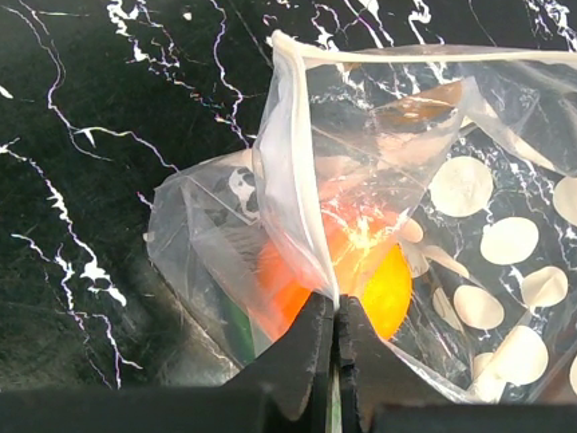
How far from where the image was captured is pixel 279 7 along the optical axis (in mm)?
323

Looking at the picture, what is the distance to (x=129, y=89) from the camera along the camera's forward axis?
284mm

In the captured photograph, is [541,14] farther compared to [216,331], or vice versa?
[541,14]

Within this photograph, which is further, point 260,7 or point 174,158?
point 260,7

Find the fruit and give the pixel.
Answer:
(376,288)

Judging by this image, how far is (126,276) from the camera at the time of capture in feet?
0.874

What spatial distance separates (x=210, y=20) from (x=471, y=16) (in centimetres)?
19.6

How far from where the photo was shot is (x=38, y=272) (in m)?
0.254

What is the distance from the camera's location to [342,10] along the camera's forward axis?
33.9 centimetres

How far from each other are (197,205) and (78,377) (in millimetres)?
99

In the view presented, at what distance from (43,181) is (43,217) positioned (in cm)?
1.7

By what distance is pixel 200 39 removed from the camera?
0.302 m

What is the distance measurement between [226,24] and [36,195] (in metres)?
0.139

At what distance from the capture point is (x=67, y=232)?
26.1 cm

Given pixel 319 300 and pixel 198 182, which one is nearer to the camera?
pixel 319 300

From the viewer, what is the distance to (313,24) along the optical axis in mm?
330

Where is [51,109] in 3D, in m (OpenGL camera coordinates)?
(-0.115, 0.052, -0.269)

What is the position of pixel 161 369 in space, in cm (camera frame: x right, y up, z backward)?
(-6.3, -7.6, -26.3)
